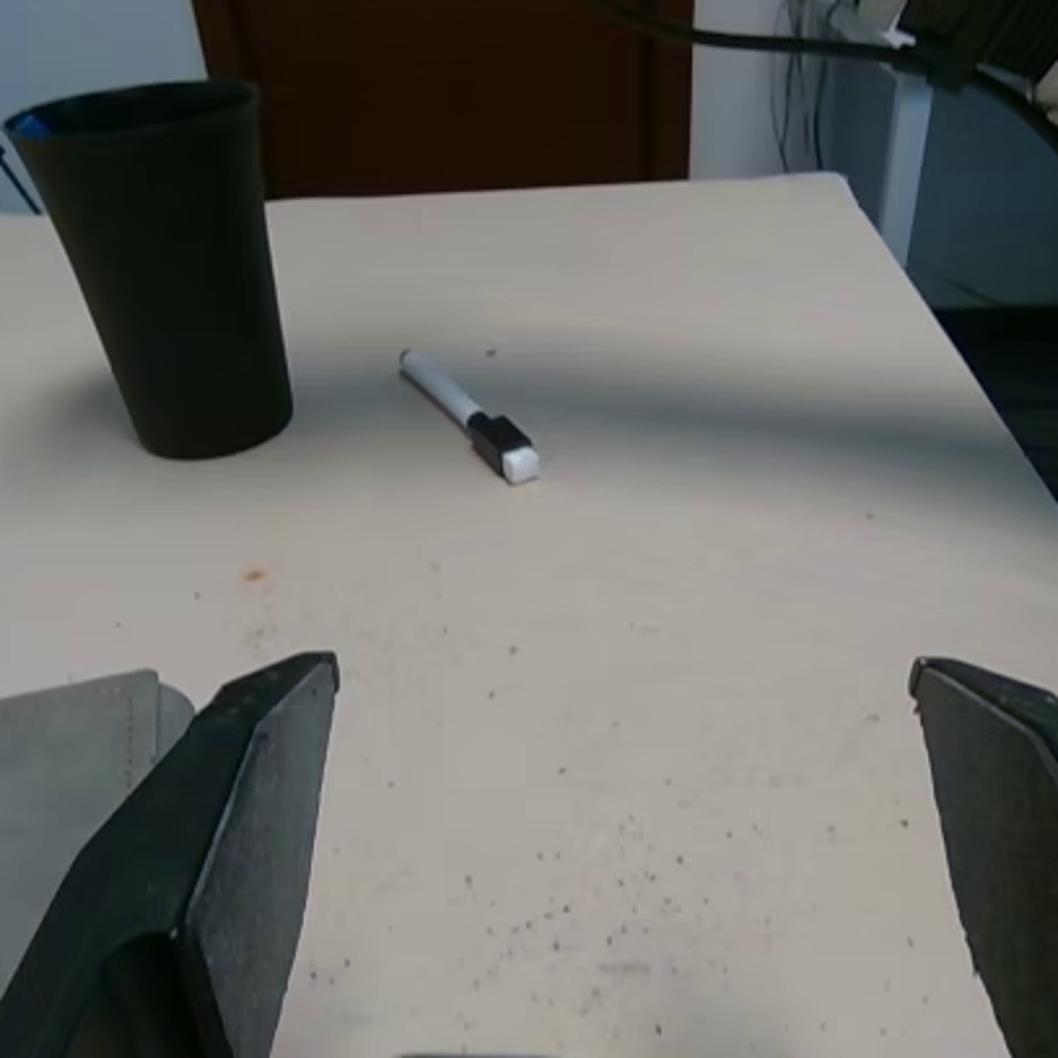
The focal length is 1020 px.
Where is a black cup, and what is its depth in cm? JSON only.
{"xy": [149, 172], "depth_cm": 30.5}
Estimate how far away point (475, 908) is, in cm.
20.7
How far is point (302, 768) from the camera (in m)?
0.108
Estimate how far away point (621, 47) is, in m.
1.771
